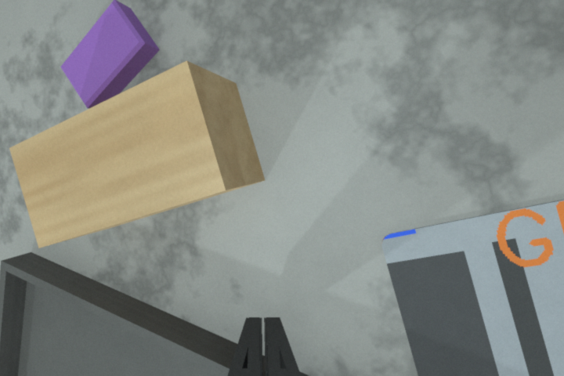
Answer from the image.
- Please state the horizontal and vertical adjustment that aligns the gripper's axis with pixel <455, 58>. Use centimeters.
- Right by 4.5 cm, up by 7.2 cm
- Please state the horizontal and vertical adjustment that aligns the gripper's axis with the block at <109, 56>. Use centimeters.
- Left by 4.7 cm, up by 7.0 cm
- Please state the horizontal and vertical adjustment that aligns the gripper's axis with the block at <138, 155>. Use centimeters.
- Left by 3.1 cm, up by 5.0 cm
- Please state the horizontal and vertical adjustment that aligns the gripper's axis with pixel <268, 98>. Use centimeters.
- Right by 0.1 cm, up by 6.0 cm
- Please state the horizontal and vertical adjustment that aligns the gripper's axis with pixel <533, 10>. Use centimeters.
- Right by 5.8 cm, up by 8.2 cm
